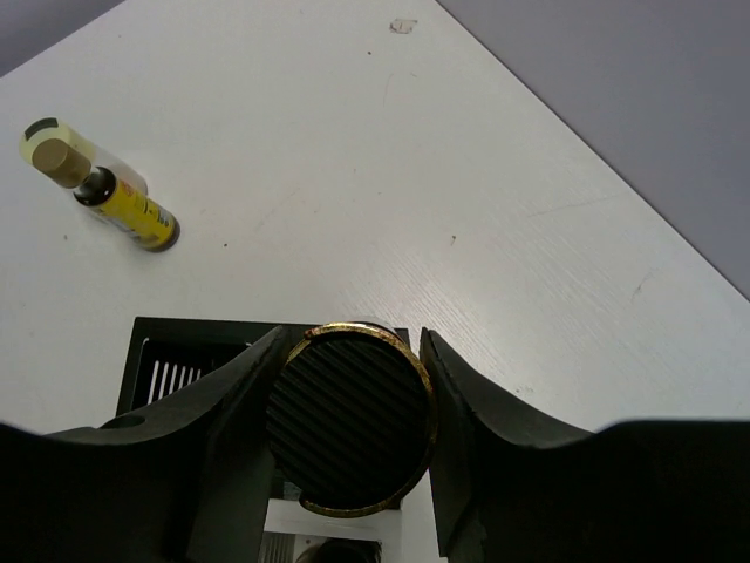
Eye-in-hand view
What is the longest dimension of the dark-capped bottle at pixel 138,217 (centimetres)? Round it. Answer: 15
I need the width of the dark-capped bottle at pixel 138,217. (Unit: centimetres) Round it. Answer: 3
